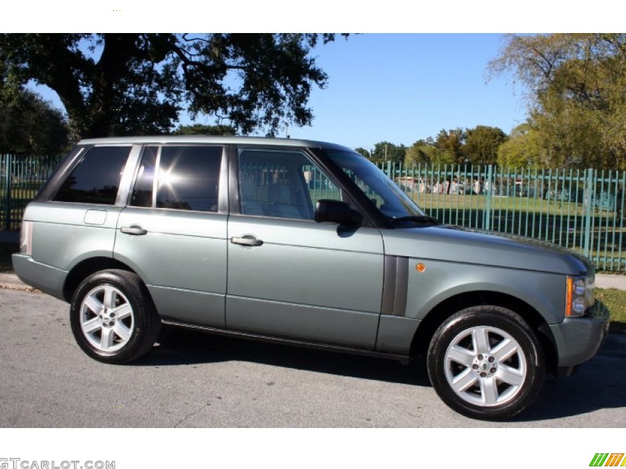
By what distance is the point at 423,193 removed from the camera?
45.0ft

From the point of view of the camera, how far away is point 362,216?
15.2ft

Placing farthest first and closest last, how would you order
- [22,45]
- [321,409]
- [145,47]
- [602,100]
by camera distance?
[602,100] > [145,47] > [22,45] > [321,409]

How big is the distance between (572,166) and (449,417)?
2191 cm

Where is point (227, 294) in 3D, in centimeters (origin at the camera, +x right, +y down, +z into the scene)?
(-67, 47, 486)

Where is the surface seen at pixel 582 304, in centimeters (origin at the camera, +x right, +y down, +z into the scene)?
(186, 49, 427)

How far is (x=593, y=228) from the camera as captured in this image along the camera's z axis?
11976 mm

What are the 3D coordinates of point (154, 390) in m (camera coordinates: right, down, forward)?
(-1.21, 1.18, 4.75)

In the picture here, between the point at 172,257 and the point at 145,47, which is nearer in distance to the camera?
the point at 172,257

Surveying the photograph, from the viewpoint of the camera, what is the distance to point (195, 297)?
16.3 ft

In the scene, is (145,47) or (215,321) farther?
(145,47)

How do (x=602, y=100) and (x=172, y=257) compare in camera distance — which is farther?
(x=602, y=100)

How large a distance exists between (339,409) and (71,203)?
299 cm

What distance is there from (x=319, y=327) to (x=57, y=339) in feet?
9.86

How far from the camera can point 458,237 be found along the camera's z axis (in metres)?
4.56

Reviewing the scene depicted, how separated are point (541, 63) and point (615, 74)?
26.9ft

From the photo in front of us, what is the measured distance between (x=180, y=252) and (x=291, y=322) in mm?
1074

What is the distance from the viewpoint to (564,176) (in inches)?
468

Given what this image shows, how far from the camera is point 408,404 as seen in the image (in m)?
4.65

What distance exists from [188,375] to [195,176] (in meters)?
1.64

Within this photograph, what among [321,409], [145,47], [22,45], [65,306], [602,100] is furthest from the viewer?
[602,100]

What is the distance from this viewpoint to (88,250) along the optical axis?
5302 millimetres

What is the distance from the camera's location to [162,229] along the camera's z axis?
16.6 feet
